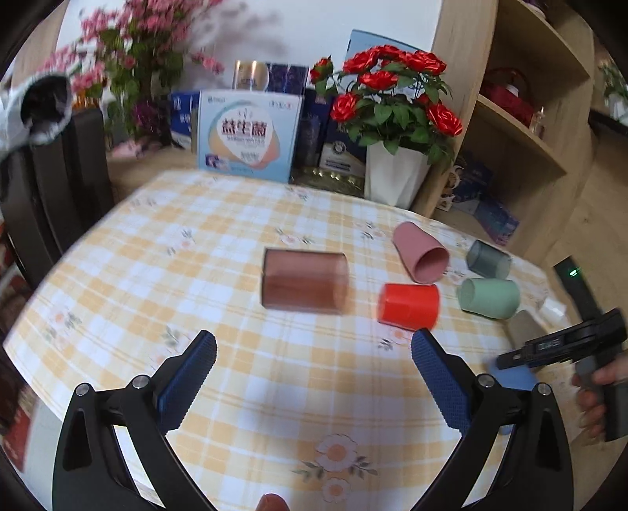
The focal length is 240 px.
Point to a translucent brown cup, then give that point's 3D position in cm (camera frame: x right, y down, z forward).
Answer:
[305,281], at (-0.8, 2.1, 25.0)

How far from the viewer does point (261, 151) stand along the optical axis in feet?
1.882

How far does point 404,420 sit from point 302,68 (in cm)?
76.9

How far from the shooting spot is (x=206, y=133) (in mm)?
540

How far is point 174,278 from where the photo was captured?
27.9cm

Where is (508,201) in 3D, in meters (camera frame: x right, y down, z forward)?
(0.731, -0.224, 0.660)

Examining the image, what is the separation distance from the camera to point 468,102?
0.351 metres

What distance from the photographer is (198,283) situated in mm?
284

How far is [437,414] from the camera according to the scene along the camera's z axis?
0.203m

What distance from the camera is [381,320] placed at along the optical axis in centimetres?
28.3

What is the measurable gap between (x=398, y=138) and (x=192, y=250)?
42.7 cm

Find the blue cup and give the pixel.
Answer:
(514, 379)

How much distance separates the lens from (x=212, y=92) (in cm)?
47.0

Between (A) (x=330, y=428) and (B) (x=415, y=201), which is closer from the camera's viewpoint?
(A) (x=330, y=428)

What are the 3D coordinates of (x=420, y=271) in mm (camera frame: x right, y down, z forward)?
(184, 18, 385)

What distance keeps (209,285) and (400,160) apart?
446mm

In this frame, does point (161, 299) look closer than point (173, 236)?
Yes

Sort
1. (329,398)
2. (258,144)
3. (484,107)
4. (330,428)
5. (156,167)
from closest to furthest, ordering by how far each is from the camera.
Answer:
(330,428) → (329,398) → (484,107) → (258,144) → (156,167)

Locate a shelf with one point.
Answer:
(523, 132)

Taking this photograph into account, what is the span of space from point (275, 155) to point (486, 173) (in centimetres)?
75.6
